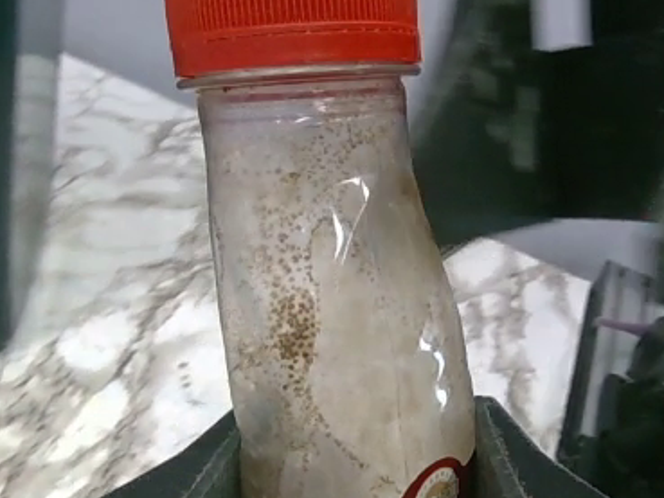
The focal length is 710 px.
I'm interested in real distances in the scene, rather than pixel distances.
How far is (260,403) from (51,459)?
0.356 metres

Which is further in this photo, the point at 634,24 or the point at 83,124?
the point at 83,124

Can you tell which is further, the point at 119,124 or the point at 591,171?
the point at 119,124

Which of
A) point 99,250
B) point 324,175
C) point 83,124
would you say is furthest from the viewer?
point 83,124

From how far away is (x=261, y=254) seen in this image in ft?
0.356

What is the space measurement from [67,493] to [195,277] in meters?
0.228

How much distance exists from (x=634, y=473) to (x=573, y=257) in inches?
13.65

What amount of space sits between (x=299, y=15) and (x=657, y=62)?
118 millimetres

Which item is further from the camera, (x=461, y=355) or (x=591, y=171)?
(x=591, y=171)

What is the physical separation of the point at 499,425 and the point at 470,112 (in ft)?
0.311

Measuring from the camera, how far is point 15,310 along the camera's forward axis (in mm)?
467

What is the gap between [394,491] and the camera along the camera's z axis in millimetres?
107

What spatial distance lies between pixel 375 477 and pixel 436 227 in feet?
0.287

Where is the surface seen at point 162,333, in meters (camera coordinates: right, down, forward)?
(-0.124, 0.063, 0.530)

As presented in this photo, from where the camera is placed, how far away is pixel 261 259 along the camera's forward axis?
0.109 m

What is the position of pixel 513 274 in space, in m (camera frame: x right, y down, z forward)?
(0.191, 0.026, 0.728)

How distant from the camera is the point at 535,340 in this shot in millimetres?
635

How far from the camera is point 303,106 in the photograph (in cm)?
10.6

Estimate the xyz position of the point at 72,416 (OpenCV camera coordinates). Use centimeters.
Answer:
(-16.1, 10.5, 44.7)

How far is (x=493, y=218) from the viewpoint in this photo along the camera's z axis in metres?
0.195

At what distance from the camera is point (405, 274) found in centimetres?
11.0

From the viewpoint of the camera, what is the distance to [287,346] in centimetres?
10.7

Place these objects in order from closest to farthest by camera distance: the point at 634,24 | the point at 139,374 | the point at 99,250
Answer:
the point at 634,24, the point at 139,374, the point at 99,250
